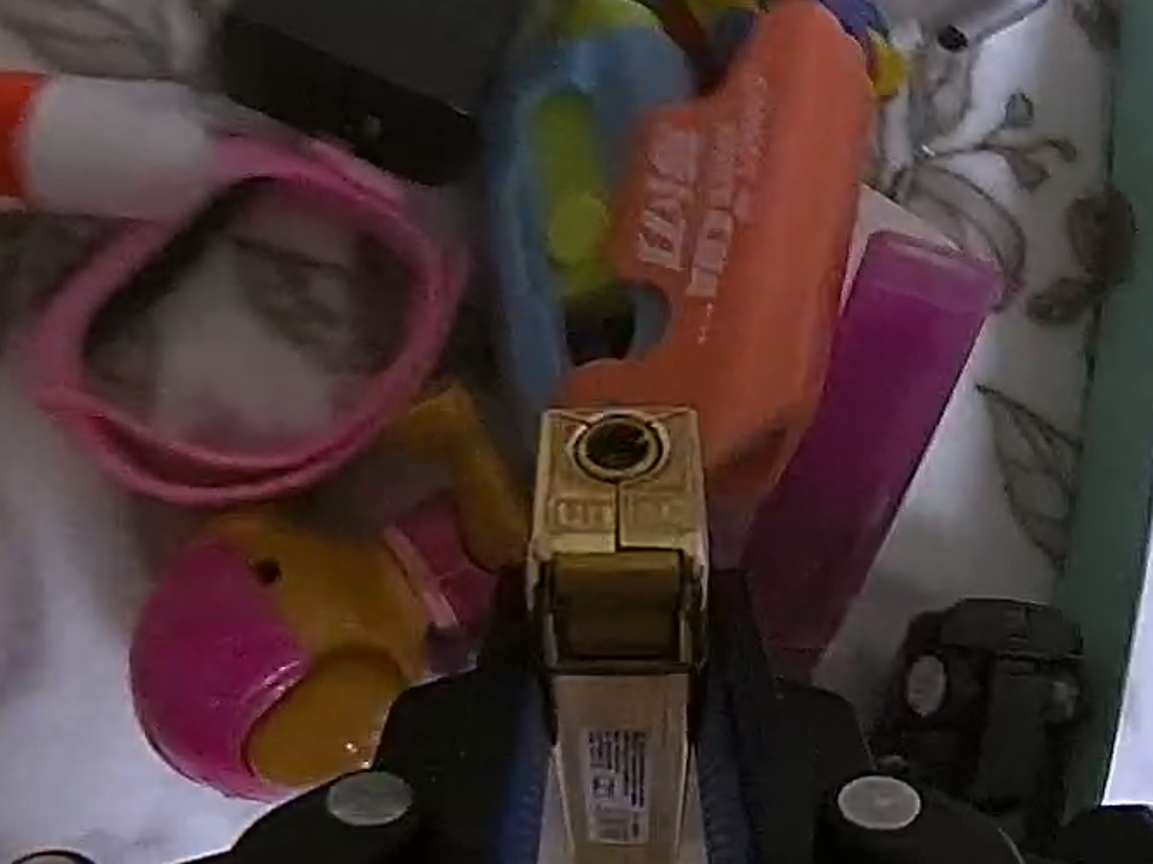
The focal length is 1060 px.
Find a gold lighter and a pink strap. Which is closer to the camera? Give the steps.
Gold lighter: at (623, 476), depth ≈ 10.0 cm
Pink strap: at (171, 469), depth ≈ 14.0 cm
Compare the depths: 10.0 < 14.0
Closer: gold lighter
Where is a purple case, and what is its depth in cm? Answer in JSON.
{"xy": [911, 320], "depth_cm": 13.5}
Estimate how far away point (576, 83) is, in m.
0.16
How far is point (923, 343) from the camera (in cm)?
13.7
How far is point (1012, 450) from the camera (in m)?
0.20
